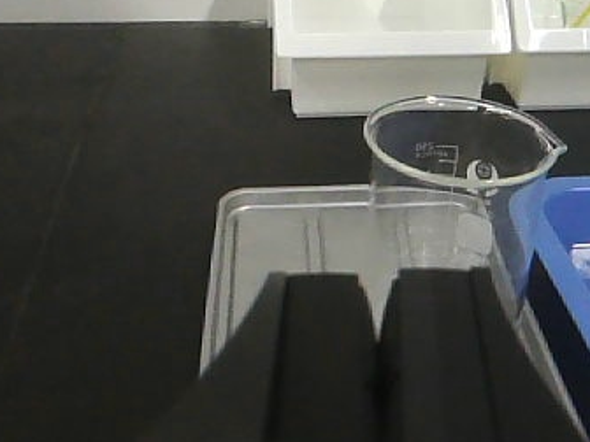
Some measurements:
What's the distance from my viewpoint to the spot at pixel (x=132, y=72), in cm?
64.7
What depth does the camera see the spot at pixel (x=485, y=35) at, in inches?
21.2
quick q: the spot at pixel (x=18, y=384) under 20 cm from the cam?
No.
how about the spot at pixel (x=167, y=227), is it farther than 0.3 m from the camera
Yes.
